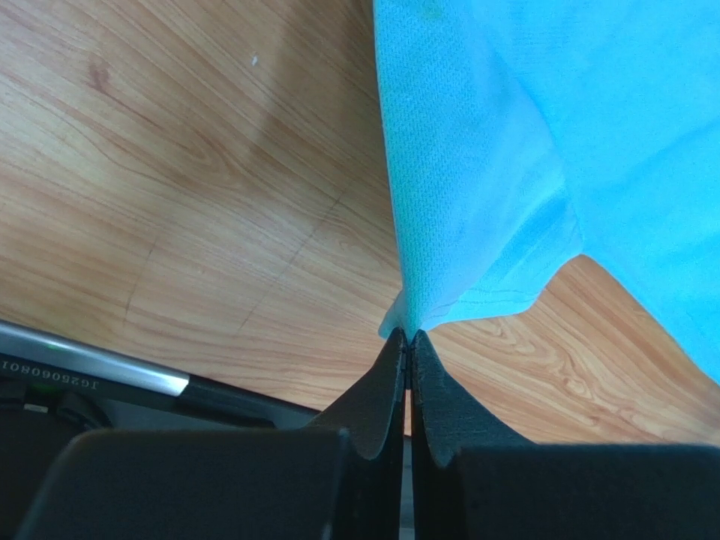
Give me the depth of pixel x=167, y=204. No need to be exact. 18 cm
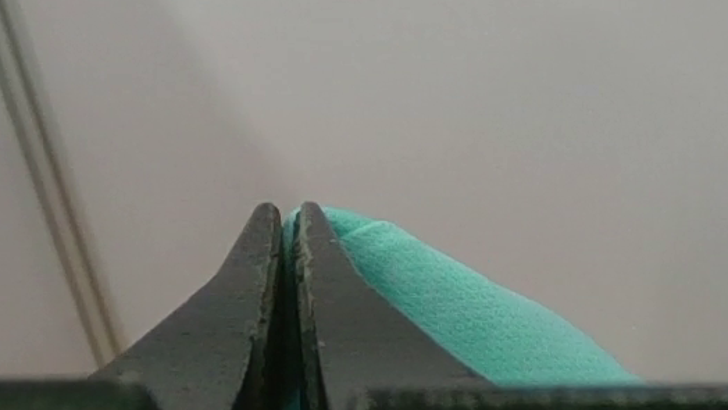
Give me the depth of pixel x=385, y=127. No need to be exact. 43 cm
